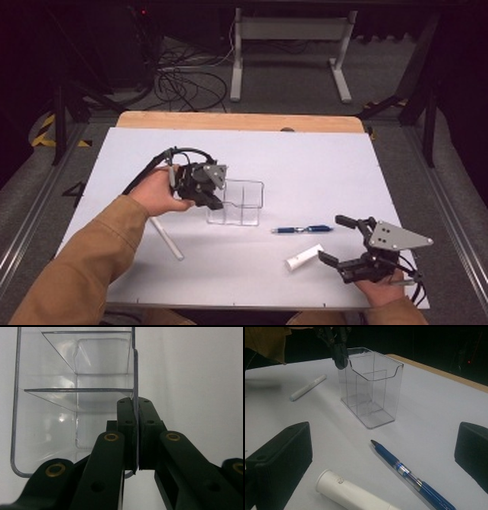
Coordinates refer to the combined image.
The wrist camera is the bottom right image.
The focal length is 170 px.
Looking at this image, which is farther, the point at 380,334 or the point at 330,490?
the point at 380,334

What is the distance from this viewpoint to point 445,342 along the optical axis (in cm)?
143.3

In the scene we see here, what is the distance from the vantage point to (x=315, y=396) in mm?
377

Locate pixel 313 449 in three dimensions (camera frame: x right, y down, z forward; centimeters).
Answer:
(-7.7, 4.5, 24.0)

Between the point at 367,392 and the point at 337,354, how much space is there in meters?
0.101

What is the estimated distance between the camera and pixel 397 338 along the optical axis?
1.387 meters

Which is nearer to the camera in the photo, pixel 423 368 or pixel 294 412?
pixel 294 412

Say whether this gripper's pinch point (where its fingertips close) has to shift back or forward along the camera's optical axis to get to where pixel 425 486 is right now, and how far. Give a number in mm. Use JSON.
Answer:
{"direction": "forward", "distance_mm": 70}

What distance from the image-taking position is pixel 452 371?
1.696 meters

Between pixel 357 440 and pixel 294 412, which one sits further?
pixel 294 412

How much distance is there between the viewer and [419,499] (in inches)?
7.03

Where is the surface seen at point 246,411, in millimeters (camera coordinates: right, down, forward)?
(-237, -14, 324)

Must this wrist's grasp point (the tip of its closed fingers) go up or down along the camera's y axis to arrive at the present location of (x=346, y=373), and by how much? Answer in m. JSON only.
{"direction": "up", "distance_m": 0.083}

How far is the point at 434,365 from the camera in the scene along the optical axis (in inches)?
61.24

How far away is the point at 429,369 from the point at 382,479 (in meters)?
0.517

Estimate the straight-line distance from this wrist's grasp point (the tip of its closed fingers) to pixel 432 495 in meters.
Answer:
0.115

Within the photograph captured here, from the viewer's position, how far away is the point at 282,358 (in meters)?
0.402

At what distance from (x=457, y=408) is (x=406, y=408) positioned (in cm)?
10.7

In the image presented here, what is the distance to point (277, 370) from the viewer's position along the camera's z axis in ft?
1.700

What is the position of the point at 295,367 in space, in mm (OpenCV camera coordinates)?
(-238, -172, 549)

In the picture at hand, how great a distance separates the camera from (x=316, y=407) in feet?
1.106

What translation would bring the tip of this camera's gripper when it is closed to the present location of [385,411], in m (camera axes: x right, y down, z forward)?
(0.022, -0.017, 0.161)

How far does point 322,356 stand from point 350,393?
0.835 meters

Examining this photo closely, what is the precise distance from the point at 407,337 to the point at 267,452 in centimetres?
160.8

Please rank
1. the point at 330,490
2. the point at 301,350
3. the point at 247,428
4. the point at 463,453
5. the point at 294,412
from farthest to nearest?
the point at 301,350, the point at 294,412, the point at 247,428, the point at 330,490, the point at 463,453

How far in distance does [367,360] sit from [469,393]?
268 millimetres

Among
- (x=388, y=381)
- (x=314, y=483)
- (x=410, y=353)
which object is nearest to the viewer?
(x=314, y=483)
